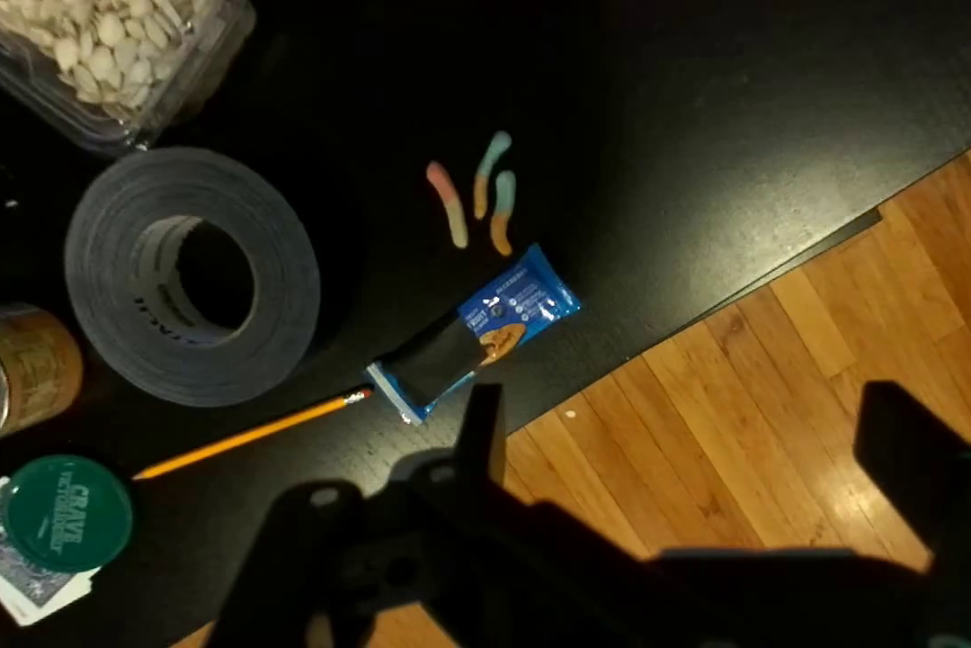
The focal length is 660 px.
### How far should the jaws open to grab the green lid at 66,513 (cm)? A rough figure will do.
Approximately 9 cm.

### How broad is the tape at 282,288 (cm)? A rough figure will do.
Just about 16 cm.

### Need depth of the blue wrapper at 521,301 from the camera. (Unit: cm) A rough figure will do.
The blue wrapper at 521,301 sits about 41 cm away.

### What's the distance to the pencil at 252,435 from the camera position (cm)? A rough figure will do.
I'd estimate 46 cm.

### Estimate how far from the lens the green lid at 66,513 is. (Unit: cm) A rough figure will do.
Somewhere near 46 cm.

